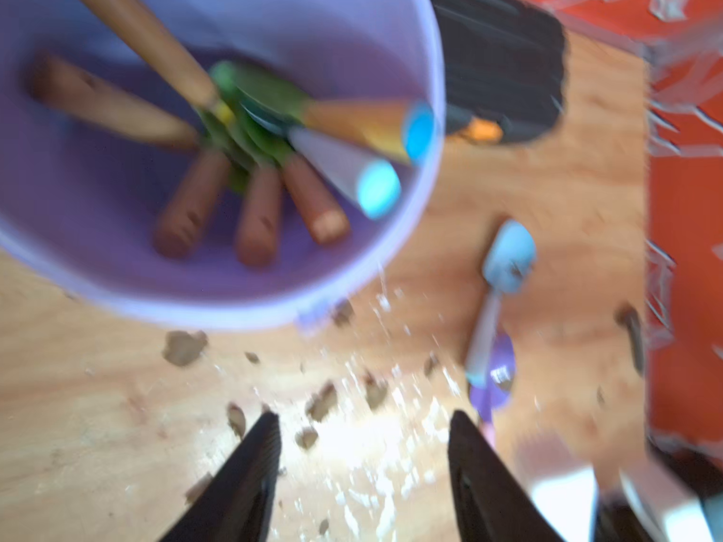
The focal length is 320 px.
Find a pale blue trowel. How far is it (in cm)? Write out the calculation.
Location: (510, 258)
Endpoints: (466, 377), (522, 226)
Size in pixels = √((522 - 466)² + (377 - 226)²) = 161 px
Real size ≈ 20.2 cm
Distance = focal length · real size / size in pixels = 320 · 20.2 / 161 = 40.1 cm
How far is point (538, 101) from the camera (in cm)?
36.5
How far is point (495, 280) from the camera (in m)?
0.427
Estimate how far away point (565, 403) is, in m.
0.500
